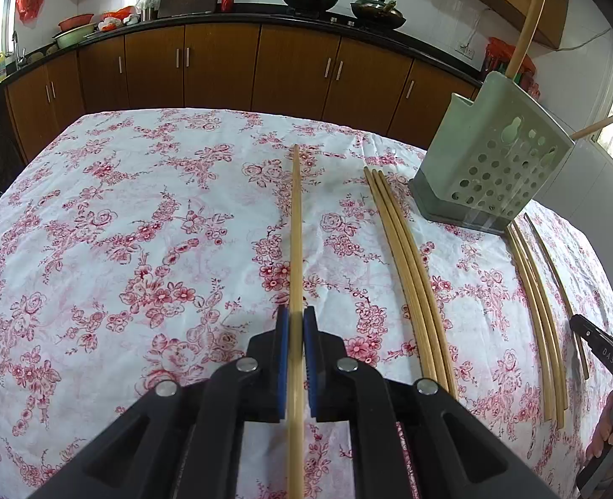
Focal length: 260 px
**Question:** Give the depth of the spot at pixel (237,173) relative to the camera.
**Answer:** Roughly 19.1 centimetres from the viewpoint.

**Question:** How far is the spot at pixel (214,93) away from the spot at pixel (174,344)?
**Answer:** It comes to 133.2 centimetres.

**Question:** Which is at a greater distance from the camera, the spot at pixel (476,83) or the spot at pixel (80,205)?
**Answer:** Probably the spot at pixel (476,83).

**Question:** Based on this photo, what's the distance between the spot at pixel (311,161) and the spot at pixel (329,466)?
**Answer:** About 22.1 centimetres apart.

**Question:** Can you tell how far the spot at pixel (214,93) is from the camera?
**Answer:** That's 107.0 centimetres.

